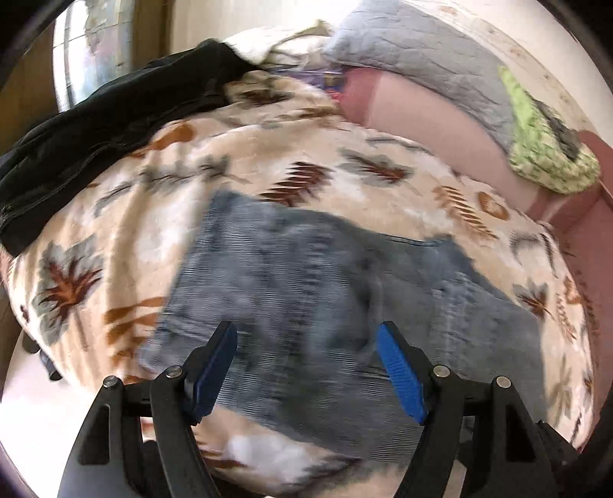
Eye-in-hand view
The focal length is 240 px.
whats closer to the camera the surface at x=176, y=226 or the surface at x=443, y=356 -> surface at x=443, y=356
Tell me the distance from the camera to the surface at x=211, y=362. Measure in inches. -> 2.9
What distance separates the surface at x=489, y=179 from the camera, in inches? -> 19.5
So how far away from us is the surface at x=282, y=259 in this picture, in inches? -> 6.7
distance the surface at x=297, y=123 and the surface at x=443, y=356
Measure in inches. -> 16.7
